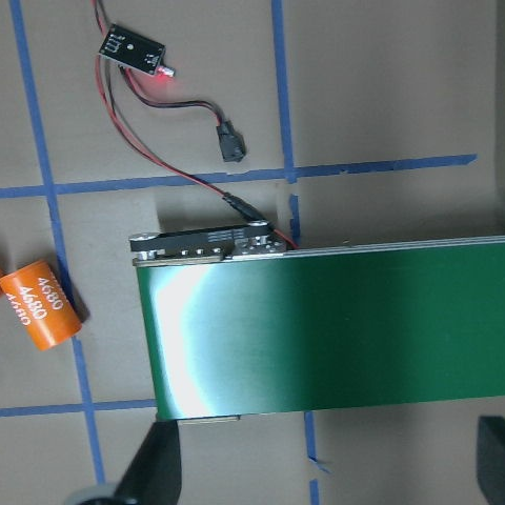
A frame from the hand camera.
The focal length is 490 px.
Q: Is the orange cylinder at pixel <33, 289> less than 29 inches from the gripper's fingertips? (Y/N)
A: Y
